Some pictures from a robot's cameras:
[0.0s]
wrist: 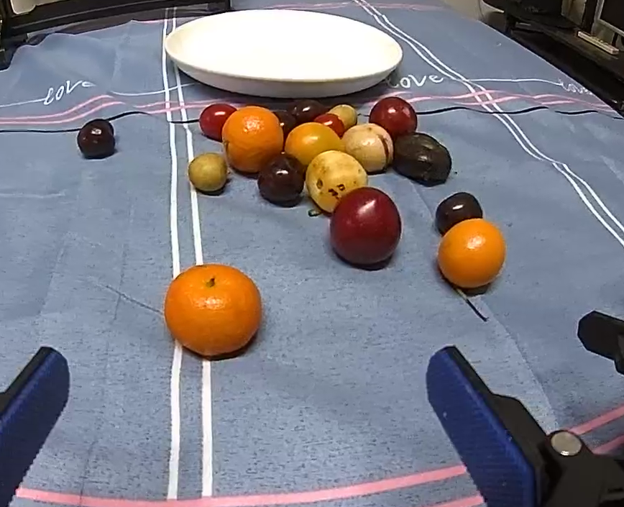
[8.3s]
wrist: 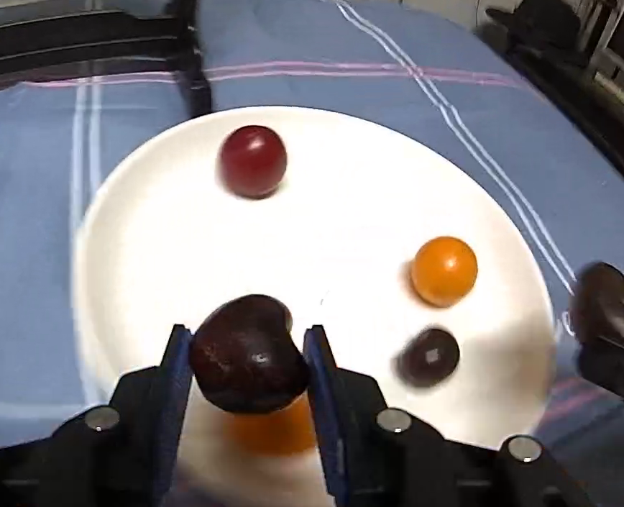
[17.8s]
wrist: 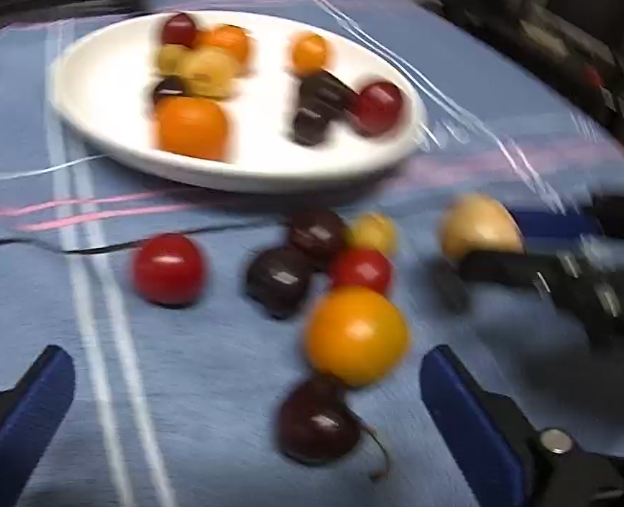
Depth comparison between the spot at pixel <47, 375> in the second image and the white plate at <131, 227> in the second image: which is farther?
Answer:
The white plate at <131, 227> in the second image is further away.
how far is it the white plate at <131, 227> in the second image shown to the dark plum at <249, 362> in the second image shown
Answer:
I'd say 14.0 cm.
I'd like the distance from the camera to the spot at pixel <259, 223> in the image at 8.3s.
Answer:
Estimated at 25.5 cm.
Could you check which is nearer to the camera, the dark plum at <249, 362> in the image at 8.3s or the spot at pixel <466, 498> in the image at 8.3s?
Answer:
The spot at pixel <466, 498> in the image at 8.3s is closer to the camera.
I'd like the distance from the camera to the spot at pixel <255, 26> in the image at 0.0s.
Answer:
51.1 cm.
